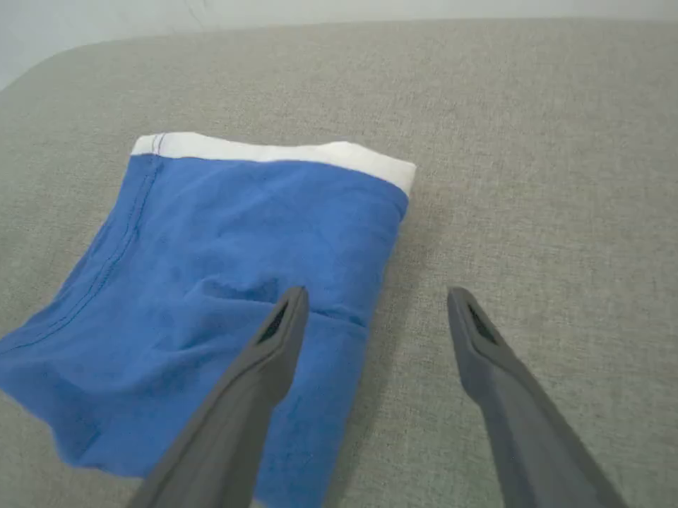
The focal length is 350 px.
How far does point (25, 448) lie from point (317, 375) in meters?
0.180

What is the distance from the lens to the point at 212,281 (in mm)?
150

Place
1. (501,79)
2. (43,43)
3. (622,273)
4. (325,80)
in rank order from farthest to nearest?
(43,43), (325,80), (501,79), (622,273)

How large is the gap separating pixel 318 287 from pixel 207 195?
0.246ft

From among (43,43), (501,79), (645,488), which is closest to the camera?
(645,488)

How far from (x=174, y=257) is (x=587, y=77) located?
280 mm

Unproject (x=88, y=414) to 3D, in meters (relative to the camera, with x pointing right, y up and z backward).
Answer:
(-0.098, -0.063, -0.140)

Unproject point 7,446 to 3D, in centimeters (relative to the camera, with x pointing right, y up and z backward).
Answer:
(-18.1, -10.5, -19.1)

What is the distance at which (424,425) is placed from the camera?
0.134 meters

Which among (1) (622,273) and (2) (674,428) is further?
(1) (622,273)

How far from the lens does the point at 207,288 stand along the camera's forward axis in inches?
5.81

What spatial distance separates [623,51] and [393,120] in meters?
0.182

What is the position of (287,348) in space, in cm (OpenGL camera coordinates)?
(-1.3, -2.4, -8.7)

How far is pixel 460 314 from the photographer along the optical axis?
9.3 cm

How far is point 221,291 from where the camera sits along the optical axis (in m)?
0.147

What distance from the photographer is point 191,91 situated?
32.6cm

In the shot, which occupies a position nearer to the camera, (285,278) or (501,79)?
(285,278)

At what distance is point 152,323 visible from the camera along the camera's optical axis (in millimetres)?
159

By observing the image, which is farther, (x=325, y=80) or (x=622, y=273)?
(x=325, y=80)

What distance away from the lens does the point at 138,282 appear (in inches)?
7.20

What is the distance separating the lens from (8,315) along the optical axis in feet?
0.779

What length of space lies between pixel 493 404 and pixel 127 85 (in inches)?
17.10

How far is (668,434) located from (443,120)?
7.99 inches
